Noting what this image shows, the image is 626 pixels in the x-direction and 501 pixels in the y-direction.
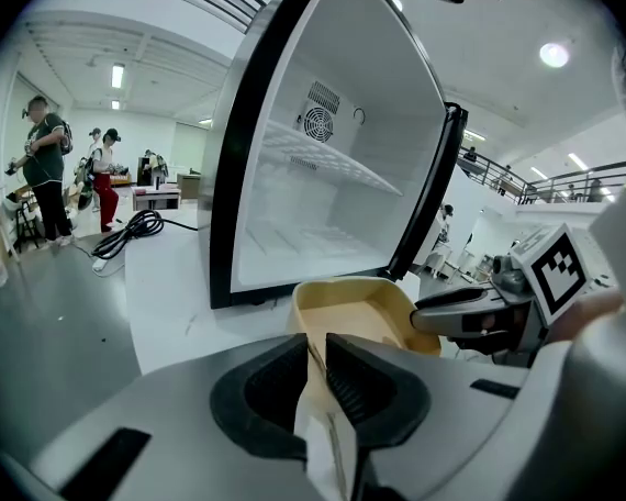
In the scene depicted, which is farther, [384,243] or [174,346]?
[384,243]

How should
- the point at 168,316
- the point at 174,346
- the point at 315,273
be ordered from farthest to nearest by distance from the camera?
the point at 315,273, the point at 168,316, the point at 174,346

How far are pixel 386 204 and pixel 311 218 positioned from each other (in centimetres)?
20.3

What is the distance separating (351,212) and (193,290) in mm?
432

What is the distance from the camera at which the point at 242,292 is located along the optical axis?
17.7 centimetres

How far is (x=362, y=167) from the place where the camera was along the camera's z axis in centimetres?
24.3

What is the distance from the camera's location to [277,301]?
0.806ft

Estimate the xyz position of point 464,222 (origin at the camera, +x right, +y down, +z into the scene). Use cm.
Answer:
(338.8, -63.7, 293.2)

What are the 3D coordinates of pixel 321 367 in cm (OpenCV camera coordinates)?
(0.6, 8.1, 10.1)

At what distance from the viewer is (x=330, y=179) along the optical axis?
431 millimetres

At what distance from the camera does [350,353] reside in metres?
0.079

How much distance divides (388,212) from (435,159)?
176mm

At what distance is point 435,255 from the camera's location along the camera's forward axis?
123.36 inches

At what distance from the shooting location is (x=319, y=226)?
48.5cm

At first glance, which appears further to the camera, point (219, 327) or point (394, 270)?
point (394, 270)

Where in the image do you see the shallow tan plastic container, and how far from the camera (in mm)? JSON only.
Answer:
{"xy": [359, 301], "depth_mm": 194}

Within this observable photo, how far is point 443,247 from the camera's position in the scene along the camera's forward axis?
9.658ft

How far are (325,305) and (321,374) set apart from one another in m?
0.074
